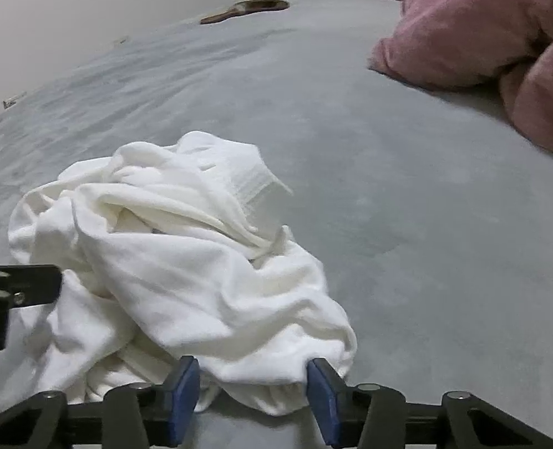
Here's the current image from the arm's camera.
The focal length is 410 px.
From this vantage point, how far off is the surface at (132, 228)? A rough figure will do. Answer in a sentence.
Measured from the camera, the surface at (132, 228) is 169 mm away.
What's the depth of the surface at (496, 81) in this frame? A rough figure will do. Answer in a sentence.
The camera sees the surface at (496, 81) at a depth of 432 mm.
In terms of distance from the camera, does the surface at (152, 202) exceed the surface at (441, 251)? Yes or no?
No
Tell me the distance between the camera and the surface at (447, 141). A rough figure will do. Answer in a sentence.
Looking through the camera, the surface at (447, 141) is about 339 mm away.
From the camera, how far is the surface at (277, 368)? A rough figure will do. Answer in a sentence.
The image puts the surface at (277, 368) at a depth of 150 mm.
Judging from the image, how far is the surface at (496, 81) from the surface at (132, 228)? A rough figure will do. Answer in a sentence.
The distance from the surface at (496, 81) to the surface at (132, 228) is 460 mm.
